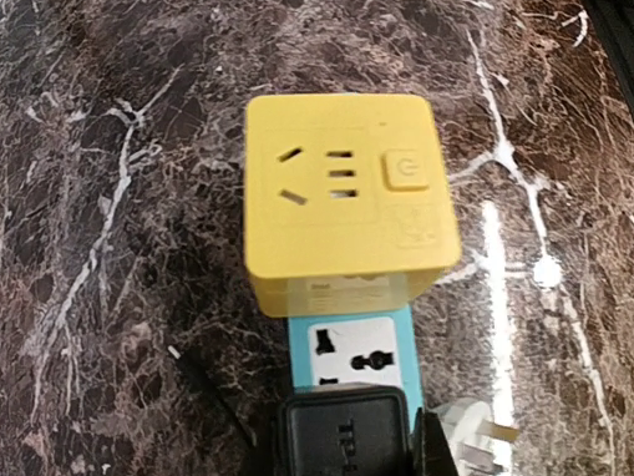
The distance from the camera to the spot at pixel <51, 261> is 20.8 cm.
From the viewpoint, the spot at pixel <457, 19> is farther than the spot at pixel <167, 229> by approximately 5.0 cm.
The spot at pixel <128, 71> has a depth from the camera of 25.3 cm.
